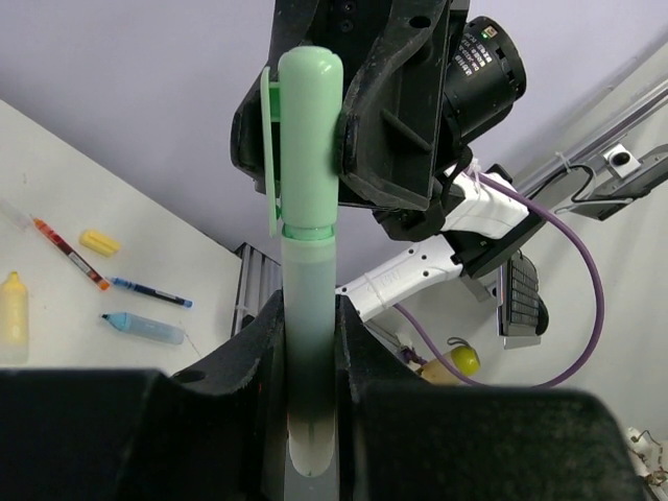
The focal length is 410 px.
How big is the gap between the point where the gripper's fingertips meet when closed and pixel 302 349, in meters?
0.057

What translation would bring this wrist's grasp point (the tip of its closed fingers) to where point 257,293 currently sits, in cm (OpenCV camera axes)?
(-13.0, 5.6, 58.9)

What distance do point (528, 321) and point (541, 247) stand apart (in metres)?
0.253

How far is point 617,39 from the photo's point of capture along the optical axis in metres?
0.669

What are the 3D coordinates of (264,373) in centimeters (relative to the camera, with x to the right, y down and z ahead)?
(-1.3, 2.4, 8.0)

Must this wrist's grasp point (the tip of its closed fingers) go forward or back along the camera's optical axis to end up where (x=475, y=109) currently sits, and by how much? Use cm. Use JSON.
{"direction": "forward", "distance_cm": 9.6}

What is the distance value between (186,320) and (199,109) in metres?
0.333

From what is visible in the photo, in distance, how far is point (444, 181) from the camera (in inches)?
12.52

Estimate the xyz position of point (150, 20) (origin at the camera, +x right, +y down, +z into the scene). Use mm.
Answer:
(-255, -327, 567)

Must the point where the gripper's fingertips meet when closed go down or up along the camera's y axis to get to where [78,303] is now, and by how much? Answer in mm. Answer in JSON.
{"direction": "down", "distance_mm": 40}

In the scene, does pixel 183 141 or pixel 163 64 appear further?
pixel 183 141

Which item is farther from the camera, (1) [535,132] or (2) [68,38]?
(1) [535,132]

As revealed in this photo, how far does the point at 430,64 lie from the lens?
0.156m

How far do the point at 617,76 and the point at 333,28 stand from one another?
0.762 meters

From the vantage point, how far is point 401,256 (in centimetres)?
54.0

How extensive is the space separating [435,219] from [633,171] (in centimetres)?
61.0

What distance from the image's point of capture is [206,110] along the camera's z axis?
25.55 inches

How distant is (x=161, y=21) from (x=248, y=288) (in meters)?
0.432

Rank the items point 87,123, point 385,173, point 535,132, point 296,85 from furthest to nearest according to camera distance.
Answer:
point 535,132 > point 87,123 > point 385,173 > point 296,85

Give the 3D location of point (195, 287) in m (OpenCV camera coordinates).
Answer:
(-0.211, 0.053, 0.629)

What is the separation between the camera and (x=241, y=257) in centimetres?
78.5

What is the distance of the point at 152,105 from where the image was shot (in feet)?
2.088

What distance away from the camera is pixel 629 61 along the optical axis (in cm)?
69.2

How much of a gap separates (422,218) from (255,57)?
1.471 ft

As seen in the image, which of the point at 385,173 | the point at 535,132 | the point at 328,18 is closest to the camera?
the point at 385,173

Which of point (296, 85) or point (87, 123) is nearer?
point (296, 85)

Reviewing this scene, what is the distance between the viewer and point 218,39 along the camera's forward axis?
0.589 metres
